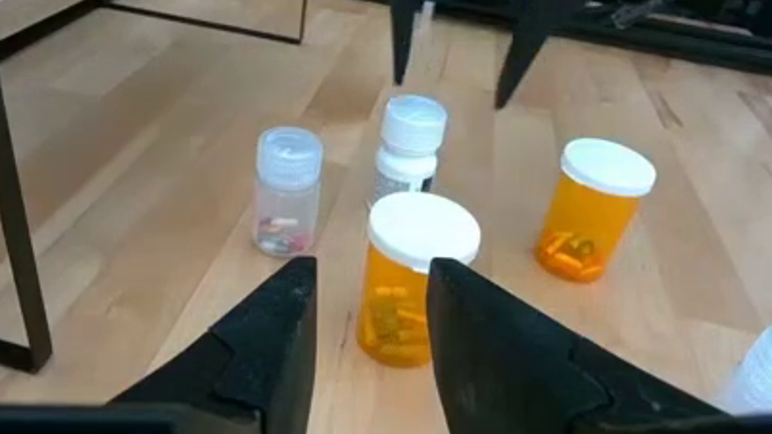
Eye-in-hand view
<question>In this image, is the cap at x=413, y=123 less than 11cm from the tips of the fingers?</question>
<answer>no</answer>
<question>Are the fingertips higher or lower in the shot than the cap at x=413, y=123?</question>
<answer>lower</answer>
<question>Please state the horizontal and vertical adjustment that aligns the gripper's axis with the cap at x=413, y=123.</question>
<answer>right by 3.8cm and down by 2.6cm</answer>
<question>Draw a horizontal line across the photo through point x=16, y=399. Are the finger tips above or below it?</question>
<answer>above</answer>
